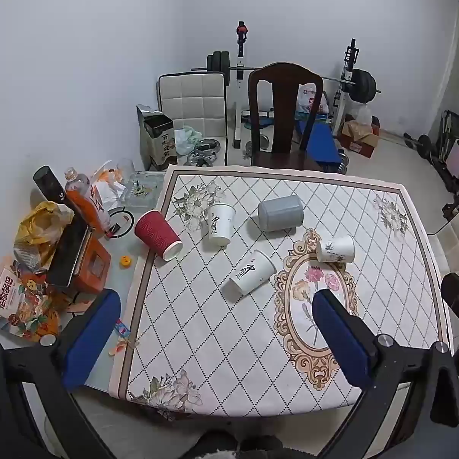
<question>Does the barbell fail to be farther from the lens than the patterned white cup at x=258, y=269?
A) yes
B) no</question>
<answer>B</answer>
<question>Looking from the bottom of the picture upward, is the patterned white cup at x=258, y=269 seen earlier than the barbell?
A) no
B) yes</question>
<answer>B</answer>
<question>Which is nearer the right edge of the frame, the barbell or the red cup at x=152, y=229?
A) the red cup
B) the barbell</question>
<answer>B</answer>
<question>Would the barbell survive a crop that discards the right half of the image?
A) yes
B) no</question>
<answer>B</answer>
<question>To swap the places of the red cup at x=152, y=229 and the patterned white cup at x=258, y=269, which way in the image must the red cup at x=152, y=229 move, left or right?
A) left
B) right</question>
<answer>B</answer>
